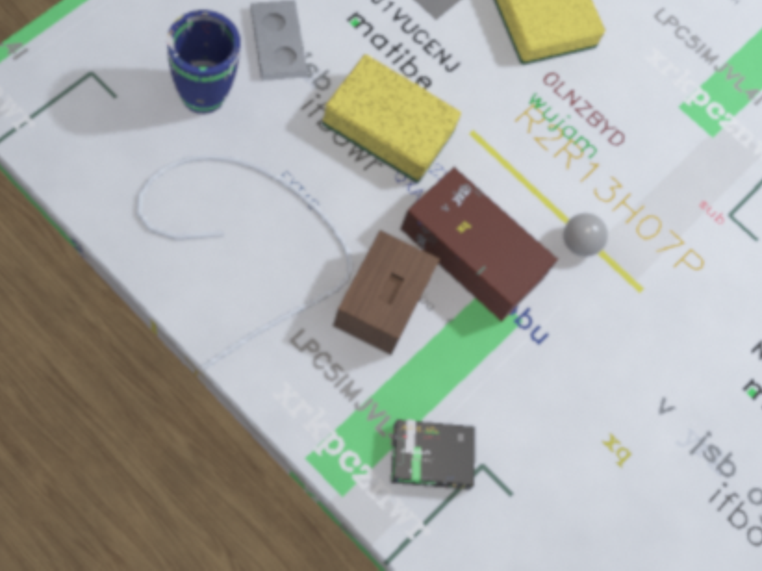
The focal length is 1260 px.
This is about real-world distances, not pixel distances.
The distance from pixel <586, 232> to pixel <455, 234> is 96mm.
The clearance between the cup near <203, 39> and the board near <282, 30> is 26mm.
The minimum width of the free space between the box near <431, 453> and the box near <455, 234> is 82mm.
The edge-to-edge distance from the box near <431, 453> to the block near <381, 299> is 48mm.
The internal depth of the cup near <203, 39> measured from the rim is 71mm.
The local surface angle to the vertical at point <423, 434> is 90°.
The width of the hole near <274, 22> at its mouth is 17mm.
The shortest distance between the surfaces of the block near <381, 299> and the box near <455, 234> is 11mm.
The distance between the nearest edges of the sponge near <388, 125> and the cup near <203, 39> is 67mm.
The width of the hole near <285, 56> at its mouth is 17mm.
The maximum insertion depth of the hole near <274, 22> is 5mm.
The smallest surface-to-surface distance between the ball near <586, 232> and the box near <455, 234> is 22mm.
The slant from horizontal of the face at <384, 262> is 0°.
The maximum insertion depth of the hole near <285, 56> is 5mm.
